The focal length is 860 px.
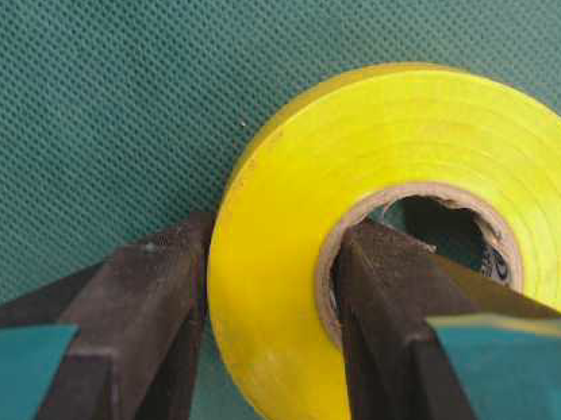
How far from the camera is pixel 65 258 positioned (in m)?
0.142

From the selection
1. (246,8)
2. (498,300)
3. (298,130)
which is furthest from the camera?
(246,8)

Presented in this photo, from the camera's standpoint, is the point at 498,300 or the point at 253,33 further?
the point at 253,33

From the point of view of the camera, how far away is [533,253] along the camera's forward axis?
129 millimetres

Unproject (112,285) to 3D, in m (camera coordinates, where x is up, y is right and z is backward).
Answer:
(-0.008, -0.018, -0.095)

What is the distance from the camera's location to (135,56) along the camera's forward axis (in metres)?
0.157

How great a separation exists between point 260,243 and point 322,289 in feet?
0.038

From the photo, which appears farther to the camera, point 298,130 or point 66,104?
point 66,104

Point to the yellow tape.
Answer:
[418, 245]

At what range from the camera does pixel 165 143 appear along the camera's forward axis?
0.162 m

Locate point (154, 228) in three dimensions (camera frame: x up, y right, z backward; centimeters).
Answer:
(-0.4, -2.4, -16.6)

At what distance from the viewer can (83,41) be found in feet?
0.509

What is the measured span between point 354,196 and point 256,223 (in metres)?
0.015

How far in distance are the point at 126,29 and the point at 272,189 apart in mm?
52

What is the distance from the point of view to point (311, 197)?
0.406 feet

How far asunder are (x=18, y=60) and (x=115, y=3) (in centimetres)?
2.1

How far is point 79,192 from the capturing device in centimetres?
16.3

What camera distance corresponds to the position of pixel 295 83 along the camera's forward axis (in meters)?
0.161
